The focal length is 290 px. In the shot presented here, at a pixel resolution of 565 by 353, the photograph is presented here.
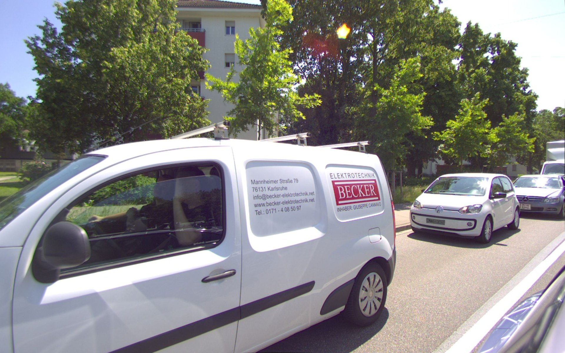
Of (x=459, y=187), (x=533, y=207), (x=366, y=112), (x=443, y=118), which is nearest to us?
(x=459, y=187)

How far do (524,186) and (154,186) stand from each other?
14014mm

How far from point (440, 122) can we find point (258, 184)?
26539 millimetres

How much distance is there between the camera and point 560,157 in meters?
16.7

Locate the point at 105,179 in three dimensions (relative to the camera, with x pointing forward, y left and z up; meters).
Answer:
(1.59, 0.94, -0.04)

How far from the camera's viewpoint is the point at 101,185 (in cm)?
156

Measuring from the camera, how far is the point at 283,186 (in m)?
2.32

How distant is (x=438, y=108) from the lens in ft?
77.9

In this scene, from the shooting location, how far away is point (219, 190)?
2105 mm

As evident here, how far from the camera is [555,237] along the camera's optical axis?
663 centimetres

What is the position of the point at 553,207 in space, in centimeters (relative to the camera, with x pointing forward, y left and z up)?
(949, -892, -107)

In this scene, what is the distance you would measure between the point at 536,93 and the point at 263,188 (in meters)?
41.1

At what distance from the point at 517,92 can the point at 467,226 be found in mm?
35909

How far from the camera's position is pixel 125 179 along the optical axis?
1610mm

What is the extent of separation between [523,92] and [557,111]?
1214 inches

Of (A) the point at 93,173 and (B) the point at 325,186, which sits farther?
(B) the point at 325,186

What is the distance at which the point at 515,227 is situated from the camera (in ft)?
25.4

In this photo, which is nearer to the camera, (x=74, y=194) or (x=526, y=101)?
(x=74, y=194)

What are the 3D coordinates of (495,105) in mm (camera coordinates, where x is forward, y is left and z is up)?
(32602, -24154, 7293)

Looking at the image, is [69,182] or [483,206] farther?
[483,206]

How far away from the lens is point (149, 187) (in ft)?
5.71

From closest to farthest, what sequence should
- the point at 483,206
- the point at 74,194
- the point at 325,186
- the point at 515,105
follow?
the point at 74,194
the point at 325,186
the point at 483,206
the point at 515,105

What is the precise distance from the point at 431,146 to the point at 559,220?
16765 mm
